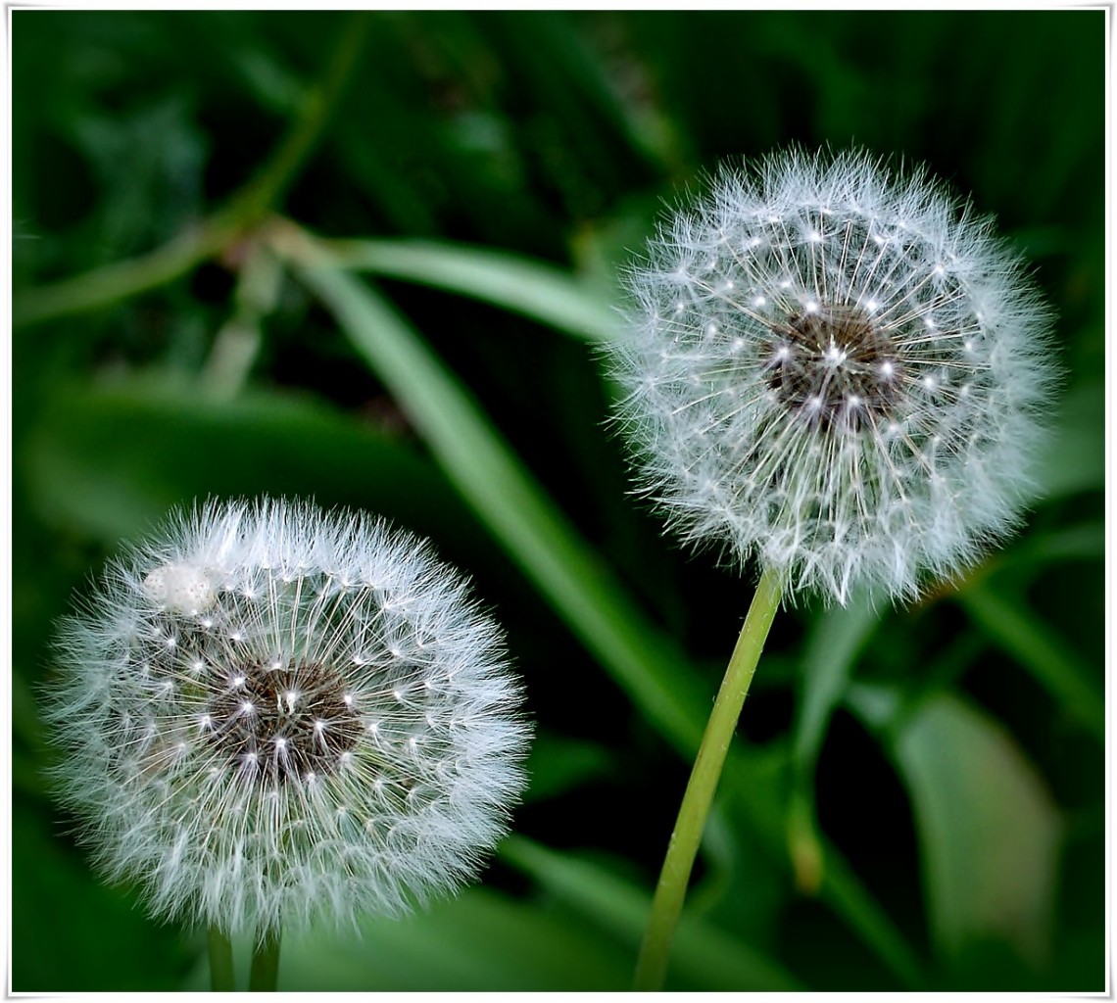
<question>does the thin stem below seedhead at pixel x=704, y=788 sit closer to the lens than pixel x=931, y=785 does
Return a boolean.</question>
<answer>True</answer>
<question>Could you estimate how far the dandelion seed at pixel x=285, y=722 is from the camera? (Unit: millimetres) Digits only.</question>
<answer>168</answer>
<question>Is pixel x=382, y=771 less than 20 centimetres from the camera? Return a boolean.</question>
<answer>True</answer>
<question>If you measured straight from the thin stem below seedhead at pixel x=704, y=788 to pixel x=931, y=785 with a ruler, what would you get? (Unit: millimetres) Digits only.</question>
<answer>89</answer>
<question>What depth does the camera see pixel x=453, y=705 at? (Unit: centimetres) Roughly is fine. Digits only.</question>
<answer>18</answer>
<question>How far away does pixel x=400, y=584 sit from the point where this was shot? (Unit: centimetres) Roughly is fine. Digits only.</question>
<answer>18</answer>
